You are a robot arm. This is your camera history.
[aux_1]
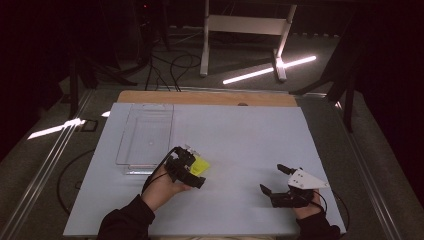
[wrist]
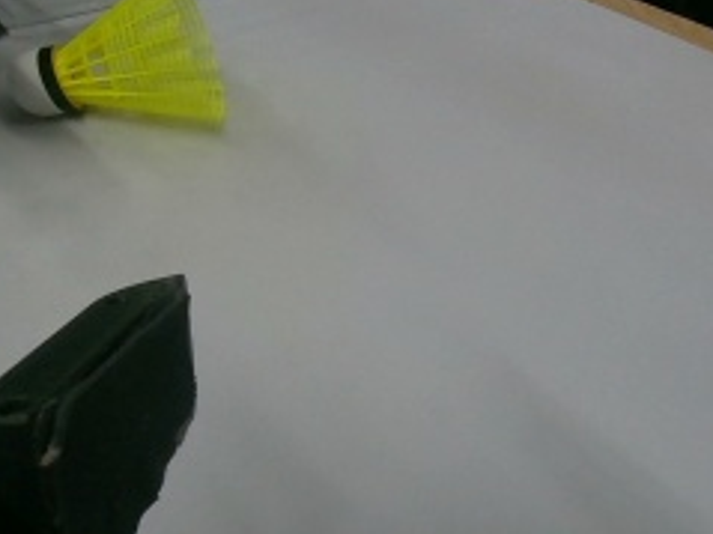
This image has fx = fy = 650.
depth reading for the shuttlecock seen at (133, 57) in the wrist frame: 0.262 metres
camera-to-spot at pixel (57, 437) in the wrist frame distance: 0.063 metres
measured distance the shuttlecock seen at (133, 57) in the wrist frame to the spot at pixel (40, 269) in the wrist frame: 0.096 metres
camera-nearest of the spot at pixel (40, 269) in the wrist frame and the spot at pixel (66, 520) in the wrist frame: the spot at pixel (66, 520) in the wrist frame
